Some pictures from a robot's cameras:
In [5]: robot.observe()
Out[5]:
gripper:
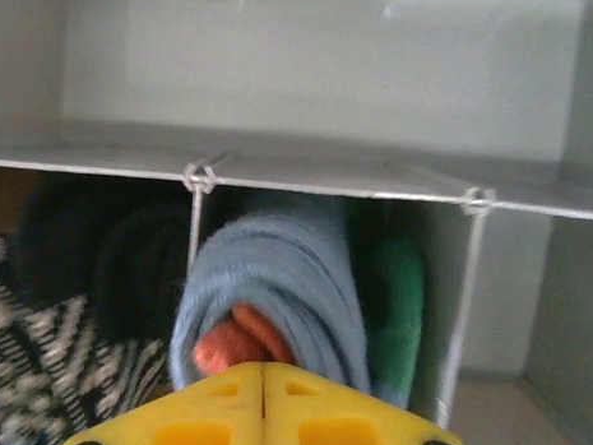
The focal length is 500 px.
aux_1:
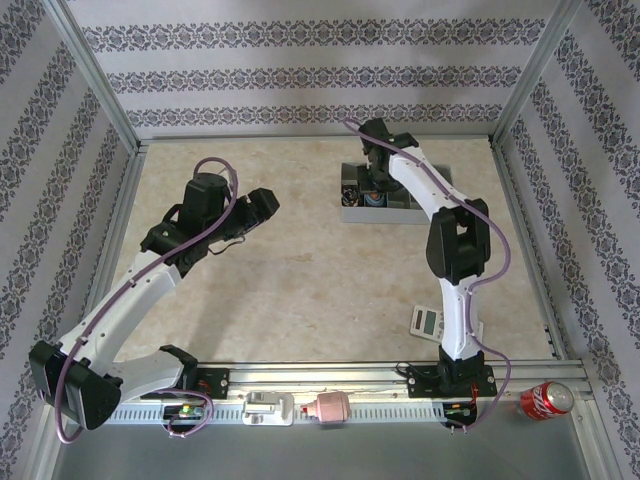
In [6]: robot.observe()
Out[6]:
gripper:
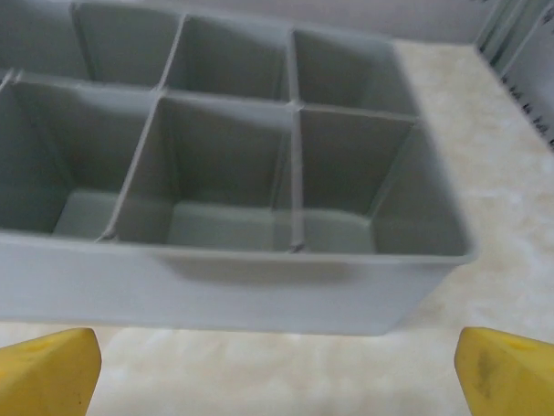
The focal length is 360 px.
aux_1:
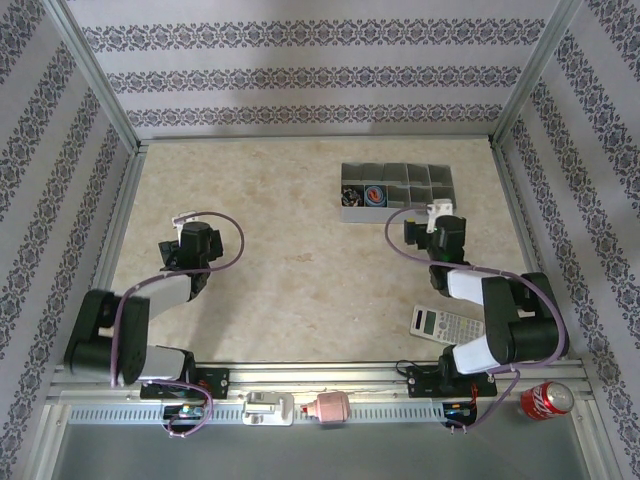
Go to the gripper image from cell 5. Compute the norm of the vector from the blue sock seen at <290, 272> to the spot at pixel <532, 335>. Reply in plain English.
The vector from the blue sock seen at <290, 272> to the spot at pixel <532, 335> has a length of 14.3 centimetres.
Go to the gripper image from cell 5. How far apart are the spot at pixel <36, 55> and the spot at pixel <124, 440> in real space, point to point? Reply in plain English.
The spot at pixel <36, 55> and the spot at pixel <124, 440> are 13.5 centimetres apart.
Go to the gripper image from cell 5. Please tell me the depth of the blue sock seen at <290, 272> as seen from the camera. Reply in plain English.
The blue sock seen at <290, 272> appears at a camera distance of 9.5 centimetres.
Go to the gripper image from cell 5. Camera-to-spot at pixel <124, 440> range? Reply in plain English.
From the look of it, the spot at pixel <124, 440> is 6.3 centimetres from the camera.
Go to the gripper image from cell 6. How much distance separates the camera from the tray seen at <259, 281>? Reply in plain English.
The range from the camera to the tray seen at <259, 281> is 12.8 centimetres.
